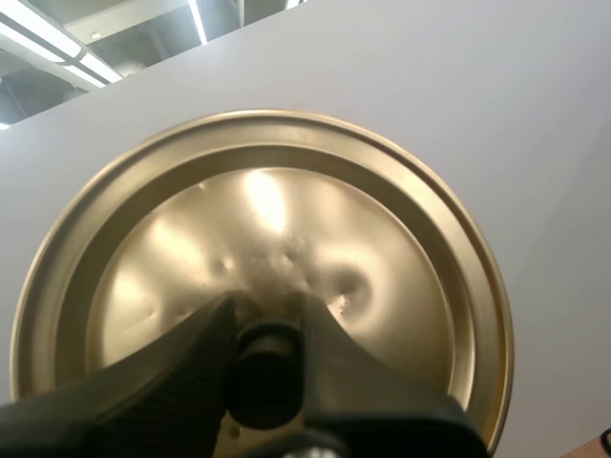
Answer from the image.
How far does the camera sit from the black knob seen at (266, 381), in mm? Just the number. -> 114
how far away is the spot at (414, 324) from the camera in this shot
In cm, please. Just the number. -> 14.2
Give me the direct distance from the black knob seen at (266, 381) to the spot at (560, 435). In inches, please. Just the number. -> 27.8
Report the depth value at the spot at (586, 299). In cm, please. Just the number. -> 56.1
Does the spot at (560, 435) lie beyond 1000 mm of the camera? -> No
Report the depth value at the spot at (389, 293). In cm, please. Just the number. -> 14.2
